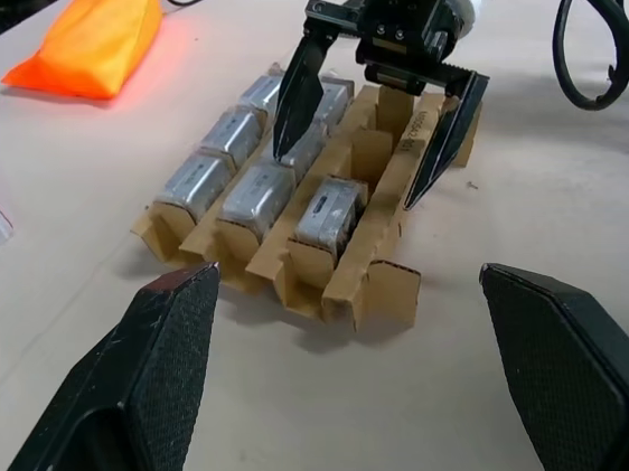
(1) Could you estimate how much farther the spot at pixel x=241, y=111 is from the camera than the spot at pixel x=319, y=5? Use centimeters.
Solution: 6.8 centimeters
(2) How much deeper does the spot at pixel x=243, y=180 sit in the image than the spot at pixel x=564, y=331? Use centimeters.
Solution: 17.8 centimeters
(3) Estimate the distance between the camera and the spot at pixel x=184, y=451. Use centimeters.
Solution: 7.6 centimeters
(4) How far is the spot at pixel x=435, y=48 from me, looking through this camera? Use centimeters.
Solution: 21.3 centimeters
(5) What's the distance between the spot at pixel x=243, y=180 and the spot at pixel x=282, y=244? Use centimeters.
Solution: 4.5 centimeters
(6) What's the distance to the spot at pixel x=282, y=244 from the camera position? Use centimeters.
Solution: 23.3 centimeters
